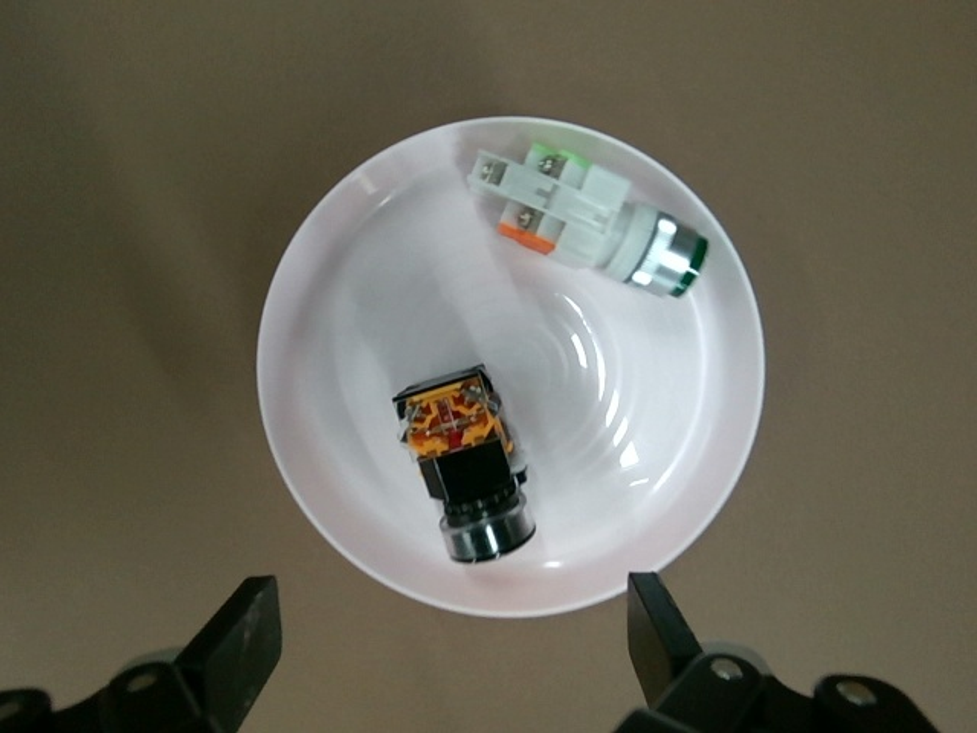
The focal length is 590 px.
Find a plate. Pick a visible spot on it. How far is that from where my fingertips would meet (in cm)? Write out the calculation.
Where the fingertips would meet: pixel (453, 584), depth: about 16.4 cm
Plate: pixel (629, 388), depth: about 23.0 cm
Forward = object depth - fingertip depth = 23.0 - 16.4 = 6.6 cm
Right of the fingertips: about 6.4 cm
Down from the fingertips: about -5.2 cm
Total distance = sqrt(forward^2 + right^2 + down^2) = sqrt(6.6^2 + 6.4^2 + (-5.2)^2) = 10.6 cm
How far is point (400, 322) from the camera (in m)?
0.229
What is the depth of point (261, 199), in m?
0.225
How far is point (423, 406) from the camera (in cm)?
21.0
